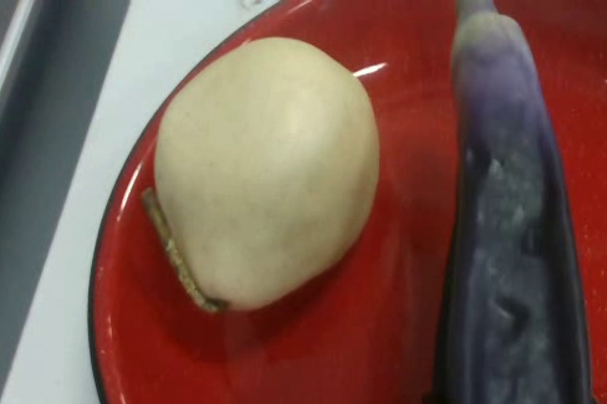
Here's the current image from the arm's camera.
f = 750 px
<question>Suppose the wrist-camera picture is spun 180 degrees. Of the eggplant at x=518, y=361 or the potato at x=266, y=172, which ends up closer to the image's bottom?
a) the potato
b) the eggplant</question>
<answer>a) the potato</answer>
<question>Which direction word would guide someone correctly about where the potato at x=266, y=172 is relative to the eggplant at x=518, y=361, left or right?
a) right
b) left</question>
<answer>b) left</answer>
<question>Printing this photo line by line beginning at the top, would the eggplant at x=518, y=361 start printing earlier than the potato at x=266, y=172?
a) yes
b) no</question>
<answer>b) no</answer>
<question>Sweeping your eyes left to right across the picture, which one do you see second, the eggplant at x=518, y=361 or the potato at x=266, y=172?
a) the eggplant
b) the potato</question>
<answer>a) the eggplant</answer>
